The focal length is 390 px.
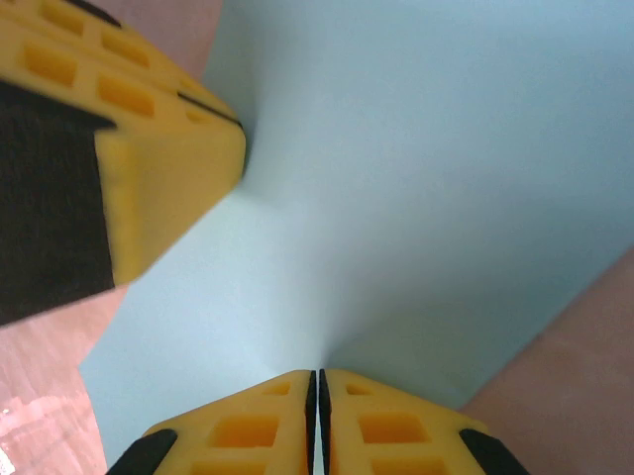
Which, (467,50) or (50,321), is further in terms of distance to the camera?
(50,321)

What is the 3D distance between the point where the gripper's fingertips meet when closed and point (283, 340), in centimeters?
1.5

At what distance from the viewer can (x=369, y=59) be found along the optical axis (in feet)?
0.249

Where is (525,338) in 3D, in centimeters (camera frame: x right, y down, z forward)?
(3.7, 1.7, 6.9)

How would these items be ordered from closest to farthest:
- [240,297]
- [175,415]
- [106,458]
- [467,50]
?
1. [467,50]
2. [240,297]
3. [175,415]
4. [106,458]

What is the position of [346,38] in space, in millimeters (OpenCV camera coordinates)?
(6, -41, 78)

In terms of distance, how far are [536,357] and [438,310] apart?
0.019 meters

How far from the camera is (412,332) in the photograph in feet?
0.264

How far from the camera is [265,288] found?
100 mm

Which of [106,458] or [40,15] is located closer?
[40,15]

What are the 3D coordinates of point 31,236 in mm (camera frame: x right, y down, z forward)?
(-46, -1, 61)

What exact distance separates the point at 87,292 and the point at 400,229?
0.063m

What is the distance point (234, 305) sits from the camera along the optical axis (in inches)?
4.22

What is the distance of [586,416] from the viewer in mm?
66

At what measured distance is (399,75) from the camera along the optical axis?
2.88 inches

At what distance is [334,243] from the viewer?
0.286 feet

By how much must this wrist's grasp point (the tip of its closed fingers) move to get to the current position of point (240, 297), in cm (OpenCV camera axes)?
(-2.1, -2.0, 1.2)

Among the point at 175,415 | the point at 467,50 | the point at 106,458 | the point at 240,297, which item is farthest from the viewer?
the point at 106,458

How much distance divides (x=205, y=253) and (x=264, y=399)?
50 mm

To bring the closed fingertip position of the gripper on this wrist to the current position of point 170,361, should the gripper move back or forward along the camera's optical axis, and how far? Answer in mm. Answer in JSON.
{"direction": "forward", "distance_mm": 34}

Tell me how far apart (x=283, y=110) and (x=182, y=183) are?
2.9cm

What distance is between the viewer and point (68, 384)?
0.172 metres

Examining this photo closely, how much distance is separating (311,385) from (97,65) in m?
0.075

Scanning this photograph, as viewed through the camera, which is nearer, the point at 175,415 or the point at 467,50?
the point at 467,50

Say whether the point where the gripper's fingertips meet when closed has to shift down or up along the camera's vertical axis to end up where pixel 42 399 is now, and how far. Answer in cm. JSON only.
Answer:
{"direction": "down", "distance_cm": 4.3}

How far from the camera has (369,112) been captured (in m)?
0.078

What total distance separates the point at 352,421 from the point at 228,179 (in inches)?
2.32
